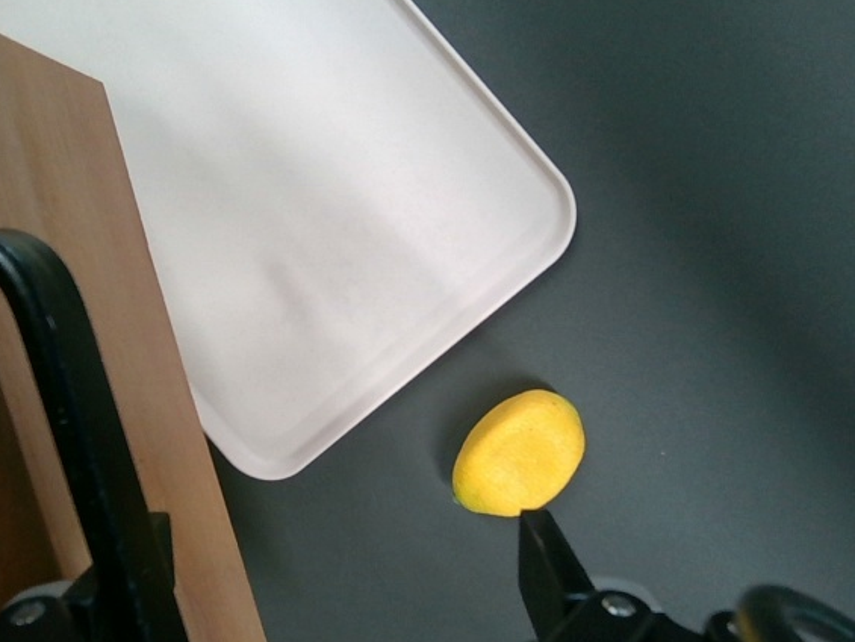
Question: What's the left-right, up-down, front-back correction to get the jaws on the thin black bar handle at pixel (55, 380)? Reply in plain English.
Answer: The end effector reaches the thin black bar handle at pixel (55, 380) with its fingertips after moving 0.047 m left, 0.049 m up and 0.047 m back.

